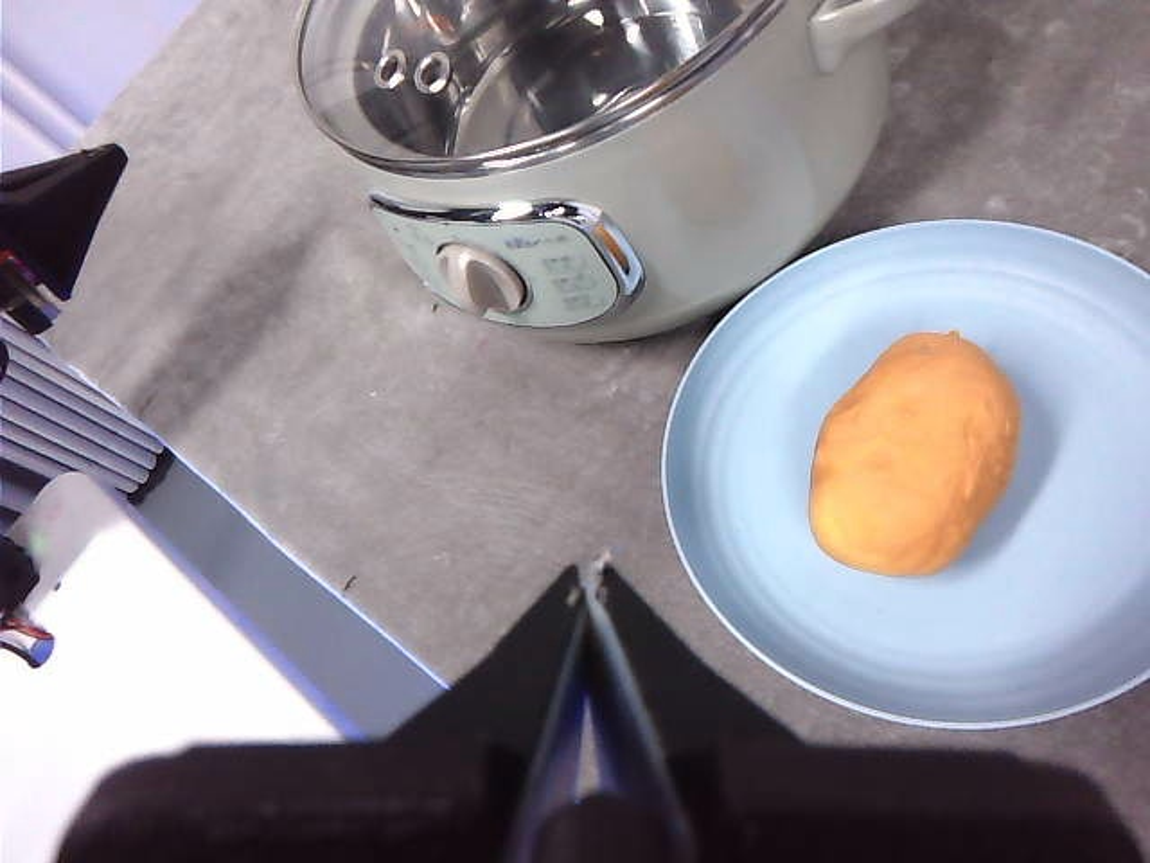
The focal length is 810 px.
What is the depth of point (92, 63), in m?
1.23
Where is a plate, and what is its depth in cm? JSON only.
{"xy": [1059, 612], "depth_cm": 27.5}
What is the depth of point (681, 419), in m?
0.34
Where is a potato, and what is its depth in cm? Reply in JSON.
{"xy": [915, 455], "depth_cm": 26.4}
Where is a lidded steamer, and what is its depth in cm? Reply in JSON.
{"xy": [717, 171], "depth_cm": 29.9}
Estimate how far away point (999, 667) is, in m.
0.27
